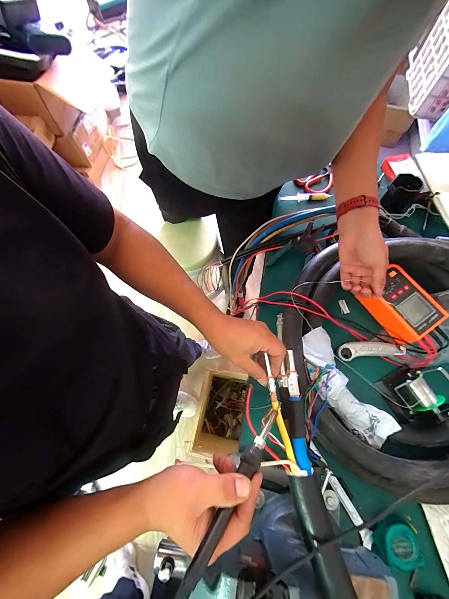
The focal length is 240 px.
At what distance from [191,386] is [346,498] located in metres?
0.993

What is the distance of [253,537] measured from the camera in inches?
14.76

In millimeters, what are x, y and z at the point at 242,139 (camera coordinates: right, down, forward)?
(29, -267, 396)

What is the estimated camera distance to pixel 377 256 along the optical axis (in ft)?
1.359

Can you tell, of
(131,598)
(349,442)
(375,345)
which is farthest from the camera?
(131,598)

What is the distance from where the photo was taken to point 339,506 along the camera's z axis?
1.398 ft

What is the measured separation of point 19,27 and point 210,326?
2.024 meters

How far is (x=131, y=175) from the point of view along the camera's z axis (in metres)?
2.043

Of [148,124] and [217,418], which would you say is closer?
[148,124]

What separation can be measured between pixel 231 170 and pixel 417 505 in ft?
2.387

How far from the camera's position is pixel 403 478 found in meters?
0.384

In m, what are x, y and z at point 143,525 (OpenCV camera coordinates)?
(-0.083, 0.231, 0.243)

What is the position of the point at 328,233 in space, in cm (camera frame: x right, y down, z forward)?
(28.4, -18.0, 64.8)

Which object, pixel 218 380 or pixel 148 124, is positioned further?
pixel 218 380

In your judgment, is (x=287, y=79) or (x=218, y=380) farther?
(x=218, y=380)

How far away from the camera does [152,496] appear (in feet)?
0.811

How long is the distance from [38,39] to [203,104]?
67.02 inches

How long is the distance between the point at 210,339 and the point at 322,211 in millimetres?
486

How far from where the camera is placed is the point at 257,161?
434mm

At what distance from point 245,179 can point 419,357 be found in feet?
1.773

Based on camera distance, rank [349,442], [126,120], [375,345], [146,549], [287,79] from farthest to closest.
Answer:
[126,120], [146,549], [375,345], [349,442], [287,79]

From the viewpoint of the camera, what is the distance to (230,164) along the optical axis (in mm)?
456

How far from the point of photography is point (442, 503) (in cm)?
42.1
